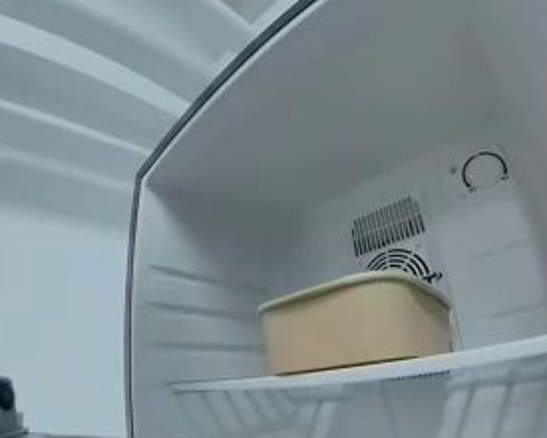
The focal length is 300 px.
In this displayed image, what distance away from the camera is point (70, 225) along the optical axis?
0.796 m

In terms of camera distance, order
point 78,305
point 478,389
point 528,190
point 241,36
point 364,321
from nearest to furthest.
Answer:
point 364,321 < point 478,389 < point 528,190 < point 78,305 < point 241,36

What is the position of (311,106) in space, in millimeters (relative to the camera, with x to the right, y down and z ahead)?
(33, -104, 281)

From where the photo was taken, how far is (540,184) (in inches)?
8.90

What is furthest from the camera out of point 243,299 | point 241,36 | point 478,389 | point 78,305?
point 241,36

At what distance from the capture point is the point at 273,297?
1.348 ft

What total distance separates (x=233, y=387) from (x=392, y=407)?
18.1 cm

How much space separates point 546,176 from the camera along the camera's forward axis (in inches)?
8.24

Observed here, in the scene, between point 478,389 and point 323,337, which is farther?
point 478,389

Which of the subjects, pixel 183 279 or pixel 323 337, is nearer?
pixel 323 337

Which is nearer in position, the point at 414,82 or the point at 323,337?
the point at 323,337

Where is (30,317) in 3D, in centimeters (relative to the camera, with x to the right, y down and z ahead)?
(-60.7, 20.3, 61.0)

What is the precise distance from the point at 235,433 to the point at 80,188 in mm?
876

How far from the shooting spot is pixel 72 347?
64.0 centimetres

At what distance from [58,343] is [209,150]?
0.668 meters

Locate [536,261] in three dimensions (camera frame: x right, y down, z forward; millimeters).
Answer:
(236, 24, 217)

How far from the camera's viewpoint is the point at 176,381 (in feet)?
0.864

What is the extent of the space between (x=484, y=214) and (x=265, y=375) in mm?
313

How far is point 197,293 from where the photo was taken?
33.1cm

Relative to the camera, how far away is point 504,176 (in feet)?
0.868

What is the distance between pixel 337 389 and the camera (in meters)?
0.307

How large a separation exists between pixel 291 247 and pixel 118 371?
2.022 ft

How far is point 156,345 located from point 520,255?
14.26 inches
